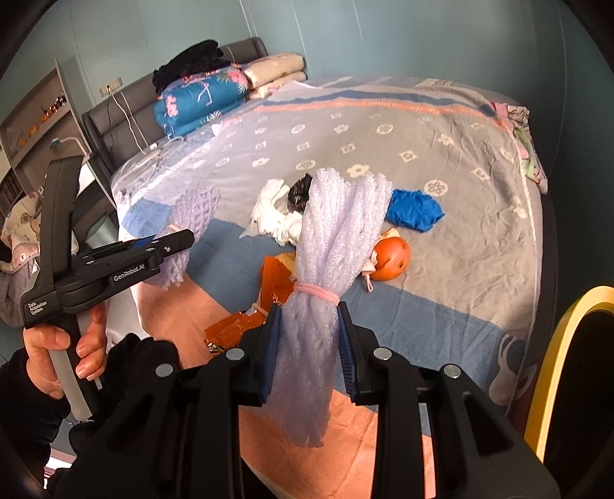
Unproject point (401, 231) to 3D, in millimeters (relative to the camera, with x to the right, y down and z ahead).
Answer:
(131, -25, 314)

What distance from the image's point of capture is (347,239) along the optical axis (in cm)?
11.6

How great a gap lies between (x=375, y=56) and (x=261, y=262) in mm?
1791

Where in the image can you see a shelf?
(42,115)

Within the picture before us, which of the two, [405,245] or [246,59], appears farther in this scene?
[246,59]

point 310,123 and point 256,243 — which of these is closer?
point 256,243

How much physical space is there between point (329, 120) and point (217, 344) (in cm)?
68.2

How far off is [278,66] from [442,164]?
1.73 metres

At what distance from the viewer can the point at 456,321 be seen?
0.660 feet

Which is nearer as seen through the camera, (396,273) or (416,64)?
(396,273)

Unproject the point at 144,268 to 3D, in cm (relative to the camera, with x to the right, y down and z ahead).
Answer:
(-11.6, 1.4, 13.7)

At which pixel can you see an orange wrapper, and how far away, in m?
(230, 328), 0.212 m

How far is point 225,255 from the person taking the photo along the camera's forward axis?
35.9 cm

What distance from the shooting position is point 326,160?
0.51 m

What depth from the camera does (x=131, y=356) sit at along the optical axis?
0.22m

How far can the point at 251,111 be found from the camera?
3.098 ft

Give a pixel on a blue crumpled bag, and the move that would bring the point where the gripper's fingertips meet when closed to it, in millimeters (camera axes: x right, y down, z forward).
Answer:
(415, 209), offset (145, -90, 169)

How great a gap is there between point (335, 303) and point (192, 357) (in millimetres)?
217

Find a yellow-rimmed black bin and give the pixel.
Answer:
(553, 365)

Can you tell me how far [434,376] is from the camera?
6.7 cm

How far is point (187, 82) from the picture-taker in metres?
1.10
